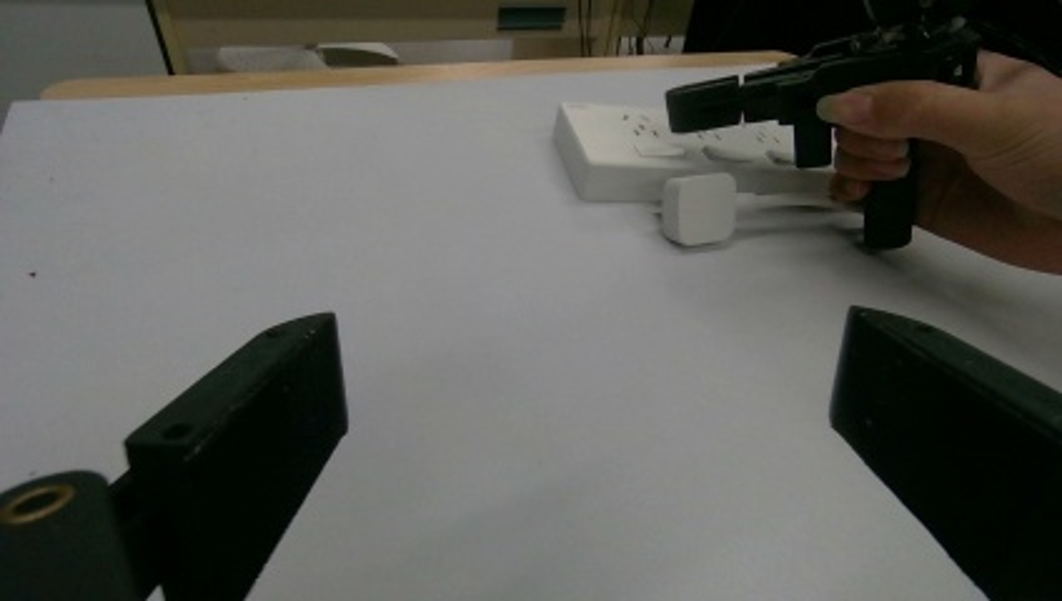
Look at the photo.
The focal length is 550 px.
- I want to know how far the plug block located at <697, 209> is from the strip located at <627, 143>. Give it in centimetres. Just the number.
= 6.9
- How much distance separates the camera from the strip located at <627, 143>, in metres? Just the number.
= 0.328
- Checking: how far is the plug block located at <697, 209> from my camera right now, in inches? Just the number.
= 11.2
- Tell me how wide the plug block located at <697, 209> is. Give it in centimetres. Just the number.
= 3.9
